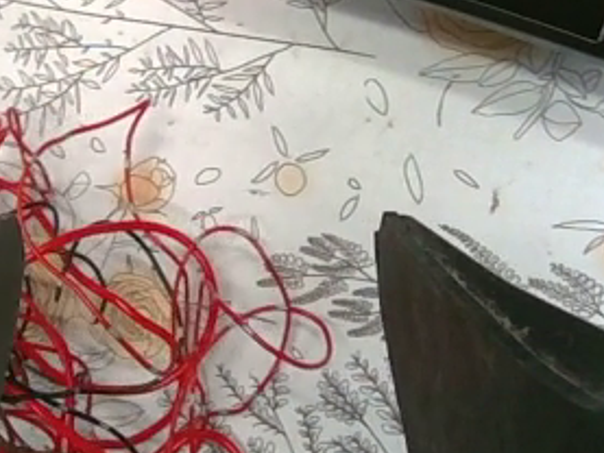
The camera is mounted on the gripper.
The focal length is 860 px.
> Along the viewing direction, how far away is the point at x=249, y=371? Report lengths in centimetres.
About 25.0 centimetres from the camera.
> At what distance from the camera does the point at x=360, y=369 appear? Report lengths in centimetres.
It's roughly 24.0 centimetres from the lens.
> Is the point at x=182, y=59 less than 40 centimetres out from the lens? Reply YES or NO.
YES.
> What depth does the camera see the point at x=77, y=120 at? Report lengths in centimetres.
Roughly 26.7 centimetres.
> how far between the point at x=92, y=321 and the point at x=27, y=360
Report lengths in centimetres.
~2.5 centimetres
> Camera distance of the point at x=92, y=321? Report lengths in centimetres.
Around 26.6 centimetres.
